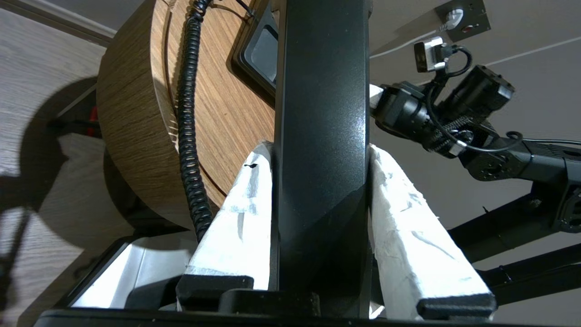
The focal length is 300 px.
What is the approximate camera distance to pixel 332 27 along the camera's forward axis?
104mm

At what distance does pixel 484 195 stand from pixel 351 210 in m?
0.970

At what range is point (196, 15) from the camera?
30.6cm

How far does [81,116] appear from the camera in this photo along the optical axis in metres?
0.673

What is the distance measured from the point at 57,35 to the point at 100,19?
0.364ft

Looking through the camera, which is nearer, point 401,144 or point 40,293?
point 40,293

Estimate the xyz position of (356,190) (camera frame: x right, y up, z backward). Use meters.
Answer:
(0.021, -0.007, -0.100)

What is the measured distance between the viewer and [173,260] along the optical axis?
61.0 centimetres

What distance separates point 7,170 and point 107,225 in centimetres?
23.6

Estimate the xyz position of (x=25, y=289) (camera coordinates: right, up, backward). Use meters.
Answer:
(-0.566, -0.255, -0.614)

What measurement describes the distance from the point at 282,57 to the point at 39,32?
34.65 inches

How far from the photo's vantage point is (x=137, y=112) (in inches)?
11.72

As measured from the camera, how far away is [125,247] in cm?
53.3

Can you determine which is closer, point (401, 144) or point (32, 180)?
point (32, 180)

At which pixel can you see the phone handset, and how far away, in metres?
[320,114], 0.102 metres

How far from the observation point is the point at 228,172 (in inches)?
13.31

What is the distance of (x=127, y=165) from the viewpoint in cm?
34.6
